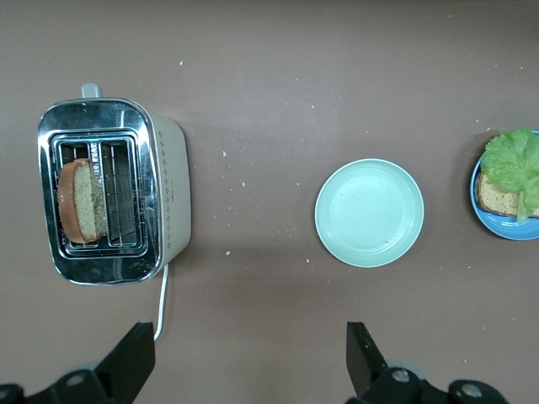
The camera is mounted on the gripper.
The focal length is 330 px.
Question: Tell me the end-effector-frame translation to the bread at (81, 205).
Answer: 21.9 centimeters to the left, 4.2 centimeters up, 22.9 centimeters forward.

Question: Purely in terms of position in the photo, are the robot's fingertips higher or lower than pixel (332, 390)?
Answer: Higher.

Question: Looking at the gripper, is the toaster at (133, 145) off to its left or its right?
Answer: Left.

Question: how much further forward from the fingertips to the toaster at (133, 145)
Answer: 26.1 centimeters.

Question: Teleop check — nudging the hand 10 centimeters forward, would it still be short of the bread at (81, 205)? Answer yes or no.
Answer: Yes.

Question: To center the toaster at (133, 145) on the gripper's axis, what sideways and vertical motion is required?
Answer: 16.7 centimeters to the left, 11.7 centimeters up.

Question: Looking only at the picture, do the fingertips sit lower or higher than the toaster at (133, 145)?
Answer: Lower.

